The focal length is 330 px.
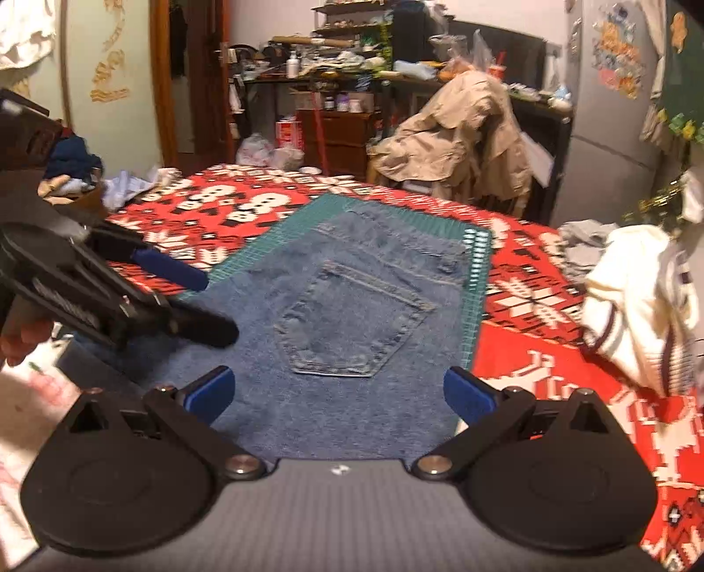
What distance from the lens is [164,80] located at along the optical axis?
144.5 centimetres

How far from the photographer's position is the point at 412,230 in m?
0.39

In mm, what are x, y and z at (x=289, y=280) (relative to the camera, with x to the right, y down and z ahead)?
(-49, -9, 319)

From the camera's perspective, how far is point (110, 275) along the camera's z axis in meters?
0.13

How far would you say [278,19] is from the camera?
1.81m

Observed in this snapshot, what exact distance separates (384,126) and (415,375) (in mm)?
1655

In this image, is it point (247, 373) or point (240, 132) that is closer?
point (247, 373)

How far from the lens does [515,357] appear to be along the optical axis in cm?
26.1

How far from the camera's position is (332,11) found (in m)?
1.62

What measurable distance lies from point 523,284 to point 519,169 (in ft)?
3.04

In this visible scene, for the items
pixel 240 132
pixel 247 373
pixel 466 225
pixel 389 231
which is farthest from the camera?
pixel 240 132

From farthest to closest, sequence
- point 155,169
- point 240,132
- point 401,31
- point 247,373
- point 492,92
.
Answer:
point 240,132
point 155,169
point 401,31
point 492,92
point 247,373

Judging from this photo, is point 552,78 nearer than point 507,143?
No

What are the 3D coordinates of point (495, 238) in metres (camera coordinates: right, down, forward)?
(0.235, -0.078, 0.446)

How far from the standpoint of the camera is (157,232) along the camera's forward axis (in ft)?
1.44

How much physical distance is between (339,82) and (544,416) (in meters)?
2.06

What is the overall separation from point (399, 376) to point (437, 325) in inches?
2.55

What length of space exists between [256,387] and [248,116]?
250.4cm

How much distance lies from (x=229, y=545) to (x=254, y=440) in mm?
172

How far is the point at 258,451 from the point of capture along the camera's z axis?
0.602ft

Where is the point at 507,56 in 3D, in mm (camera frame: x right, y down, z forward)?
(934, -1291, 1279)

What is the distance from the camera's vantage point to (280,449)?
0.607 ft

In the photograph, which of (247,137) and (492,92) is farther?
(247,137)
